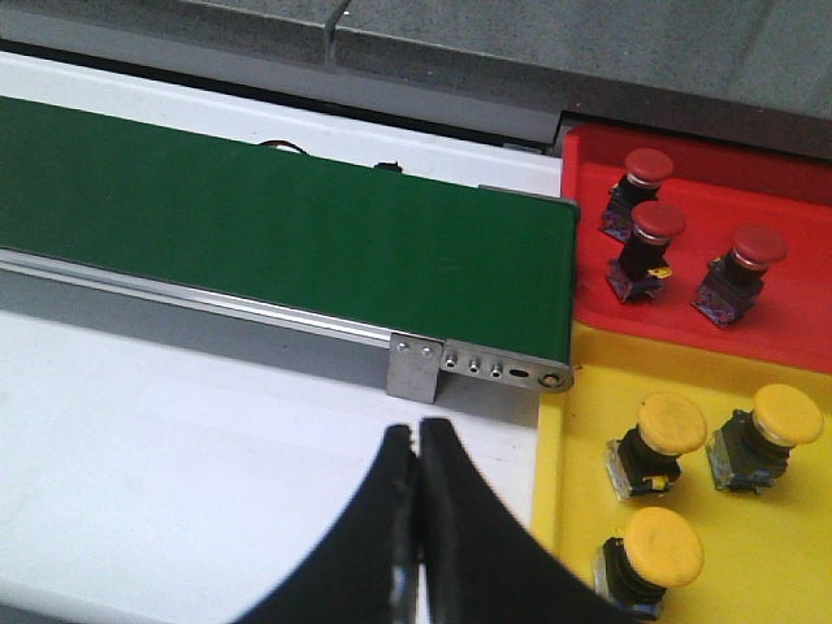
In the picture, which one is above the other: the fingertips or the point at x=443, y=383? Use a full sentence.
The point at x=443, y=383 appears above the fingertips in the picture.
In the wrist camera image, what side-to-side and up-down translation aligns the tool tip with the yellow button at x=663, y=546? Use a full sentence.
Relative to where the gripper currently aims, the yellow button at x=663, y=546 lies 11.7 centimeters right and 15.0 centimeters down.
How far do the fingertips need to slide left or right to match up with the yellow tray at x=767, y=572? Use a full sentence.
The left/right gap between the gripper fingers and the yellow tray measures 20.5 centimeters right.
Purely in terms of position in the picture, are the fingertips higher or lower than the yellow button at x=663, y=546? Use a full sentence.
The fingertips are higher in the picture.
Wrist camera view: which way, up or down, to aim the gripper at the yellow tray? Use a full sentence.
The gripper, to aim squarely at the yellow tray, must move in the image down.
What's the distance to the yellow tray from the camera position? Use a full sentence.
The yellow tray lies at roughly 38.0 centimeters from the camera.
